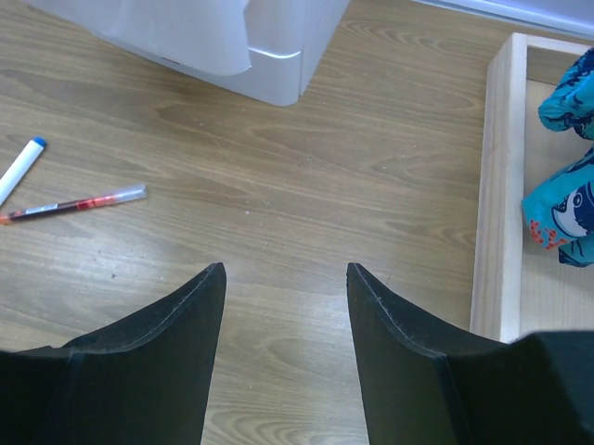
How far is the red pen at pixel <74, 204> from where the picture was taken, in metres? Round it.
0.36 metres
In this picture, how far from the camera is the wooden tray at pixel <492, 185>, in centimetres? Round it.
36 centimetres
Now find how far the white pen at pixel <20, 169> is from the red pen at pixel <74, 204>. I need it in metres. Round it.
0.07 metres
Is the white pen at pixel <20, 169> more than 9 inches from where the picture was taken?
yes
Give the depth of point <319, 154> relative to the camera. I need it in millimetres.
391 millimetres
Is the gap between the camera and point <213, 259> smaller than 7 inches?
no
